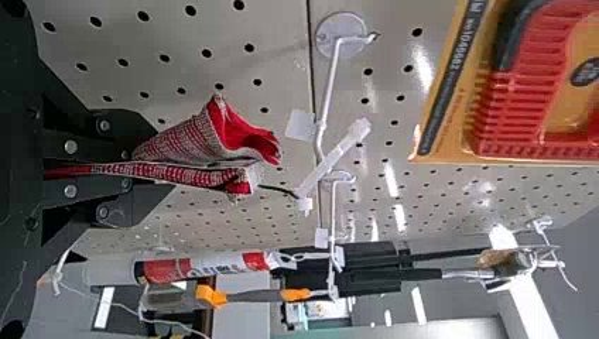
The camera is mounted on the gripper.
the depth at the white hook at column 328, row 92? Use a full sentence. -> The white hook at column 328, row 92 sits 0.172 m from the camera.
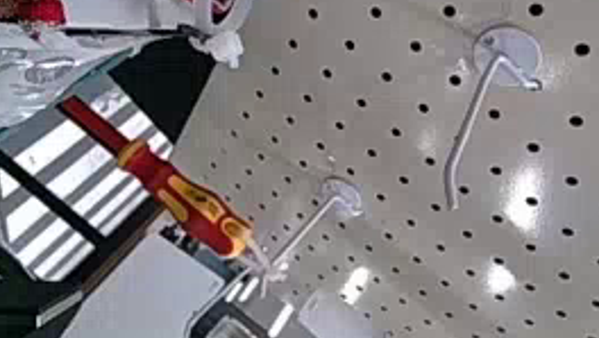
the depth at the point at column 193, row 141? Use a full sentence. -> The point at column 193, row 141 sits 0.439 m from the camera.
